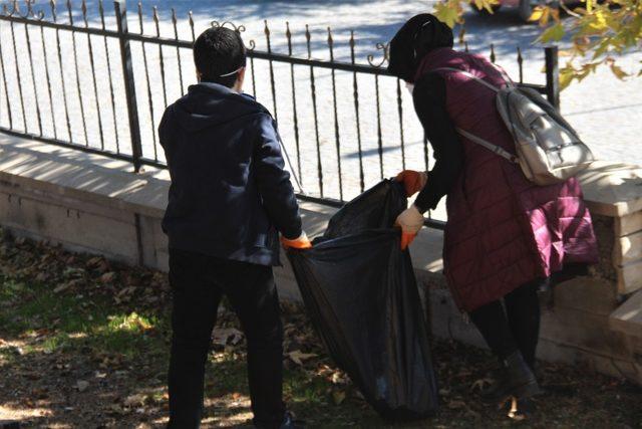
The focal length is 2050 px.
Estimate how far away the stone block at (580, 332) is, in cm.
814.3
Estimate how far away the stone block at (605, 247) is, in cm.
793.7
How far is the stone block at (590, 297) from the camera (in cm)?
803.7
